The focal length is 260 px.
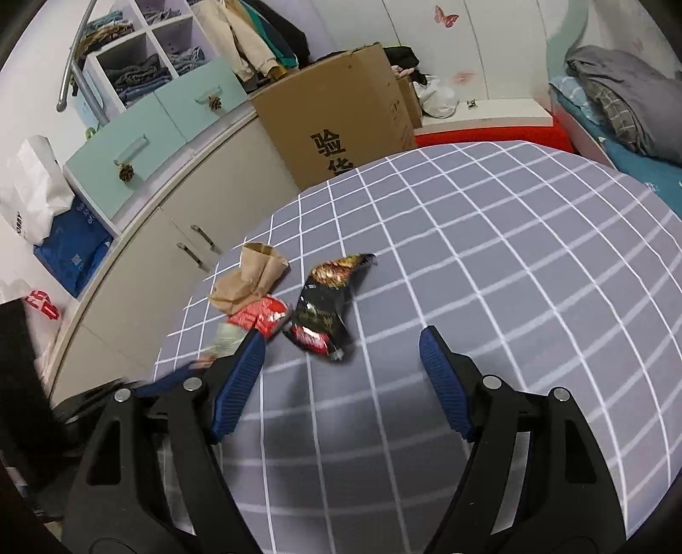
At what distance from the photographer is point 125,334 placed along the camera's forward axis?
0.480 meters

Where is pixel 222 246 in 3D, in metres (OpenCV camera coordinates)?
(-0.378, -0.053, 0.766)

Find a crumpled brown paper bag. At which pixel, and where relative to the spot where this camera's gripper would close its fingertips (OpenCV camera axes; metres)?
(252, 277), offset (-0.072, -0.025, 0.069)

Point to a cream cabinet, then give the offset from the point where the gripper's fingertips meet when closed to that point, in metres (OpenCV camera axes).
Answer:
(204, 212), offset (-0.415, -0.188, 0.576)

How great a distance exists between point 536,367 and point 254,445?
17.2 cm

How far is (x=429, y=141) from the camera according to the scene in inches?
41.00

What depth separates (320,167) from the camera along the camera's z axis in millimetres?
943

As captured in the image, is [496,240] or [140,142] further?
[140,142]

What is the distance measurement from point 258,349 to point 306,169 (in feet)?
3.153

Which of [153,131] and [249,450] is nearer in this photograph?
[249,450]

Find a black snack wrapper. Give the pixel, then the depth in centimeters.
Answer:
[325,302], 16.7 centimeters

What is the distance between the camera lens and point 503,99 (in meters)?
0.981

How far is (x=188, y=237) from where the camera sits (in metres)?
0.659

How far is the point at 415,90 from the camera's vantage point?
97.8 cm

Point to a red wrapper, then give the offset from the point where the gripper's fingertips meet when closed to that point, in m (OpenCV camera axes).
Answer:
(260, 315), offset (-0.063, 0.003, 0.060)

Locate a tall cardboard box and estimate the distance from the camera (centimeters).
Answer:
(341, 119), 76.1 centimeters

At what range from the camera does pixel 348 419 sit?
0.126m

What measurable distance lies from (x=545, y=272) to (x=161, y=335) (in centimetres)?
79.1

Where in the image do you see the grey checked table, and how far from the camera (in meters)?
(489, 277), 0.147 meters

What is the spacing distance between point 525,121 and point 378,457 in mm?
1278

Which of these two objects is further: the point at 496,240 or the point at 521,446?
the point at 496,240

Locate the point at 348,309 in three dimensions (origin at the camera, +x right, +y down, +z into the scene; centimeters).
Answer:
(0.4, 3.1, 17.7)

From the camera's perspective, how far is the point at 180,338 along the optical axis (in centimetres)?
23.2
